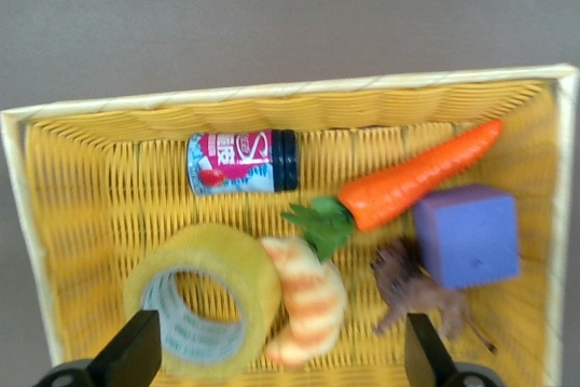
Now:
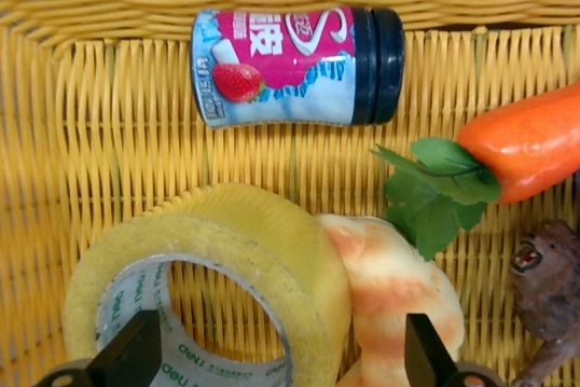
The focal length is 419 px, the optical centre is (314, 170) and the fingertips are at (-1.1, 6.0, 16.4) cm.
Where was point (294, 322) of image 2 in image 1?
[244, 301]
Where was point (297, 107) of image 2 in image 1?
[244, 187]
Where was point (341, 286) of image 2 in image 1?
[273, 280]
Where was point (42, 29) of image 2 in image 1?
[98, 139]
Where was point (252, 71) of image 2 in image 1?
[219, 172]
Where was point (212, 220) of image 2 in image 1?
[201, 250]
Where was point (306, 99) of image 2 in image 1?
[248, 184]
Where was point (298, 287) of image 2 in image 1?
[246, 283]
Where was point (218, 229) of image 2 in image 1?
[204, 255]
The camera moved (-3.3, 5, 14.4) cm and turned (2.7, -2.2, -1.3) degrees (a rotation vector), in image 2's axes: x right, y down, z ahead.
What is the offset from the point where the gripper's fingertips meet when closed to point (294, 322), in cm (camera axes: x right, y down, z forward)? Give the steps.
Match in image 1: (244, 301)
Lens distortion: small
With the camera's turn undone = (244, 301) rotated by (-2.7, 2.2, 1.3) degrees = (256, 321)
Parallax in x = 256 - 294 = -38 px
Pixels from centre = 256 - 314 = -58 px
Depth = (focal length * move right - pixels from centre * move ahead) / parallax = (419 * (-3.3) - (-58) * 14.4) / (-38) = (-1382.7 - (-835.2)) / (-38) = -547.5 / (-38) = 14.4 cm
Right of the camera = (x - centre x) * depth / focal length = (294 - 314) * 14.4 / 419 = -0.7 cm
Down from the camera = (y - centre y) * depth / focal length = (322 - 170) * 14.4 / 419 = 5.2 cm
Offset = (right, down, depth) - fingertips = (-0.7, 5.2, 14.4) - (-1.1, 6.0, 16.4) = (0.4, -0.8, -2.0) cm
Between the fingers? yes
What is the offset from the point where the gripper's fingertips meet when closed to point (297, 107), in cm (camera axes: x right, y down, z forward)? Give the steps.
Match in image 1: (244, 187)
Lens distortion: small
With the camera's turn undone = (244, 187) rotated by (-2.7, 2.2, 1.3) degrees = (260, 205)
Parallax in y = 205 - 107 = 98 px
Pixels from centre = 205 - 170 = 35 px
Depth = (focal length * move down - pixels from centre * move ahead) / parallax = (419 * 5 - 35 * 14.4) / 98 = (2095 - 504) / 98 = 1591 / 98 = 16.2 cm
Right of the camera = (x - centre x) * depth / focal length = (297 - 314) * 16.2 / 419 = -0.7 cm
Down from the camera = (y - centre y) * depth / focal length = (107 - 170) * 16.2 / 419 = -2.4 cm
Offset = (right, down, depth) - fingertips = (-0.7, -2.4, 16.2) - (-1.1, 6.0, 16.4) = (0.4, -8.4, -0.2) cm
Between the fingers? no
